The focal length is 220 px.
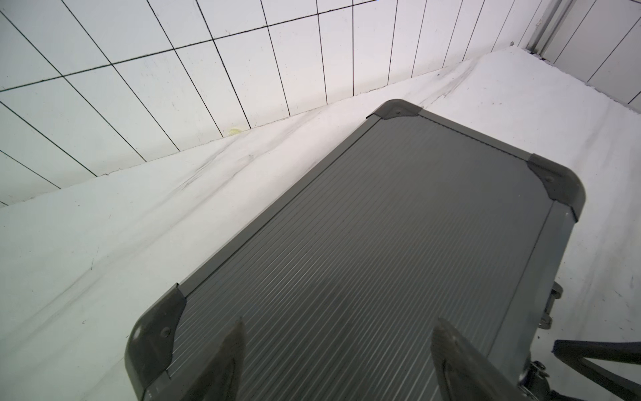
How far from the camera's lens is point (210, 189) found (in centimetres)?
33.4

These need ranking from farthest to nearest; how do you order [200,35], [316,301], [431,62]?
[431,62] → [200,35] → [316,301]

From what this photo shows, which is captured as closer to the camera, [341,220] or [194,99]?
[341,220]

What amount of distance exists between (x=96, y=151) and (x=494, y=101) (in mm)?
669

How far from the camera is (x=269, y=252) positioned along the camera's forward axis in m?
0.17

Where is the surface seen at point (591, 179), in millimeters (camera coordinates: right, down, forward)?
(353, -26, 298)

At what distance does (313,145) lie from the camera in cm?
37.0

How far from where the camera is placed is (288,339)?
0.479ft

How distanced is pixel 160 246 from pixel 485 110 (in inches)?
21.01

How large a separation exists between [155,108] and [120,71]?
0.178ft

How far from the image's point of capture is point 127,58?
295mm

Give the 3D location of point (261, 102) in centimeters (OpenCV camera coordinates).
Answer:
(-11.5, -16.1, 39.4)

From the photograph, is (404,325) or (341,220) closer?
(404,325)

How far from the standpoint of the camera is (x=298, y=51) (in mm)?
364

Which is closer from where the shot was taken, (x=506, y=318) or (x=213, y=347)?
(x=213, y=347)

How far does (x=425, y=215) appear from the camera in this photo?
0.18 m

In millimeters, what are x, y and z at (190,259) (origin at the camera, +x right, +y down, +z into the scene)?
(-168, 68, 276)

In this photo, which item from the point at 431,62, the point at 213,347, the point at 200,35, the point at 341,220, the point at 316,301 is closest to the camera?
the point at 213,347

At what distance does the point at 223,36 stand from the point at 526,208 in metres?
0.40

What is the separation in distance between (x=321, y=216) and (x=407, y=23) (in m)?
0.40

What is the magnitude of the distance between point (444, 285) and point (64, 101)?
0.49 m

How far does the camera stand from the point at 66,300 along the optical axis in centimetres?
25.8

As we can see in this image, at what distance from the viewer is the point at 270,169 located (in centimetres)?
34.7
